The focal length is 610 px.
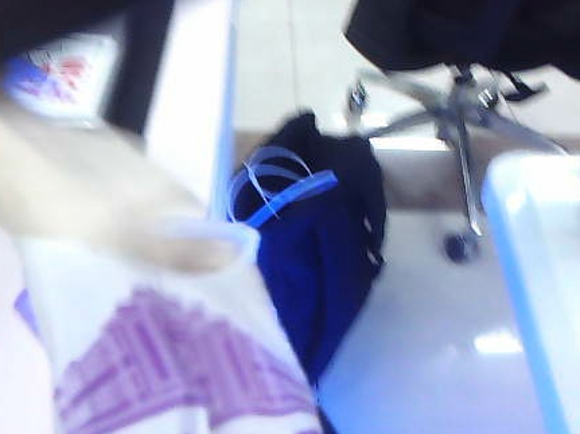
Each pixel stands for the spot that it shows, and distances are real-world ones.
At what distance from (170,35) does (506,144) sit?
3.584 feet

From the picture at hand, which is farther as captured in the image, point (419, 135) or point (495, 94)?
point (419, 135)

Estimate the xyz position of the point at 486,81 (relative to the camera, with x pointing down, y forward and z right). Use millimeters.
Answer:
(-291, 1307, 420)

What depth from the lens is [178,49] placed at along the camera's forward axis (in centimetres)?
45.4

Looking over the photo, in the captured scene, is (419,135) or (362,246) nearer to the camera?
(362,246)

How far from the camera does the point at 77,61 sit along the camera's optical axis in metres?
0.400

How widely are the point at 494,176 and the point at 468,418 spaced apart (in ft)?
2.460

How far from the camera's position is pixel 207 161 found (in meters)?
0.367

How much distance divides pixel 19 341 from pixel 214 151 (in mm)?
158

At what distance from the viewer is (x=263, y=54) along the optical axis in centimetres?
174.3

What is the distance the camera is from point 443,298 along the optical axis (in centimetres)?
118.7

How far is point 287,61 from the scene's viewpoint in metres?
1.720

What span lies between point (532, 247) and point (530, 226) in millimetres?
17

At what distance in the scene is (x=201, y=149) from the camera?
0.375 m

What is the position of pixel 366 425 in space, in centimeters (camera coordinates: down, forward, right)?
(33.3, 100.7, 12.2)

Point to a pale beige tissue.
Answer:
[8, 167]

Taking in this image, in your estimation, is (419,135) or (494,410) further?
(419,135)

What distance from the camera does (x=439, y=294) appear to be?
3.909 ft
